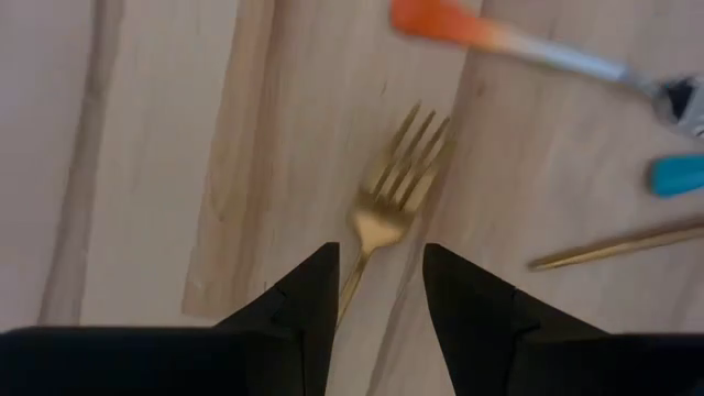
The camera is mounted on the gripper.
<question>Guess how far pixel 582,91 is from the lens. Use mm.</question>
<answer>155 millimetres</answer>
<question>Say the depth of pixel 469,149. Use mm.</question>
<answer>156 millimetres</answer>
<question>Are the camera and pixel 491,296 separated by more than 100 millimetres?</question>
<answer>no</answer>
